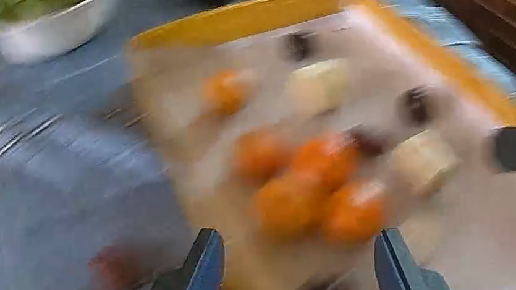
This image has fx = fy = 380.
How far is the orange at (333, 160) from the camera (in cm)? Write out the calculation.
Real span ~ 3.5 cm
Opposite edges: (305, 143), (353, 172)
Span in pixels = sqrt((353 - 305)**2 + (172 - 143)**2) = 56 px
Depth = focal length * real span / span in pixels = 380 * 3.5 / 56 = 23.8 cm
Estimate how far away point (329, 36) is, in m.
0.38
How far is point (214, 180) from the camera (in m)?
0.24
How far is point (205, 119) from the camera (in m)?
0.28
